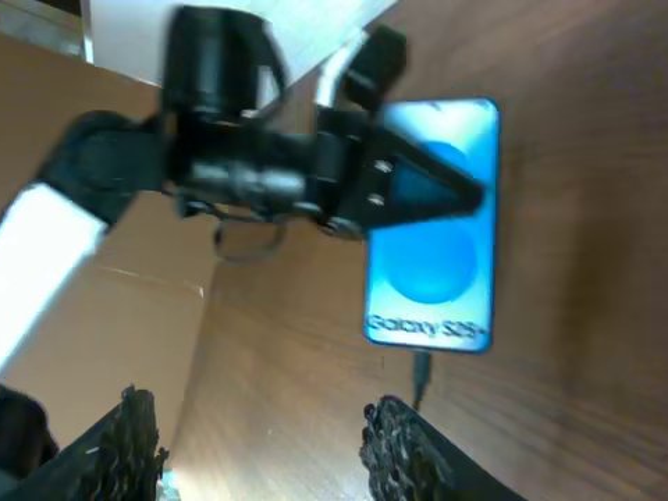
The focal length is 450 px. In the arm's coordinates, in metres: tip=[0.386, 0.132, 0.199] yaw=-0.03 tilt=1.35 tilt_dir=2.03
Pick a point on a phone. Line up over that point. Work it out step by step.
Phone: at (432, 256)
Where the gripper would land: right of the image
Error right in the image ≈ -0.079 m
Error up in the image ≈ 0.134 m
Image right, in the arm's axes = (cos(yaw), sin(yaw)) = (cos(-0.03), sin(-0.03)) = (1.000, -0.030)
Image up, in the arm's axes = (-sin(yaw), cos(yaw)) = (0.030, 1.000)
Move = error right × image right + error up × image up = -0.079 × (1.000, -0.030) + 0.134 × (0.030, 1.000) = (-0.075, 0.136) m
Target = tip + move = (0.386, 0.132) + (-0.075, 0.136) = (0.311, 0.268) m
Length of the move = √((-0.075)² + 0.136²) = 0.155 m
Lined up before the move (within 0.02 m)? 0.155 ≥ 0.02, so no
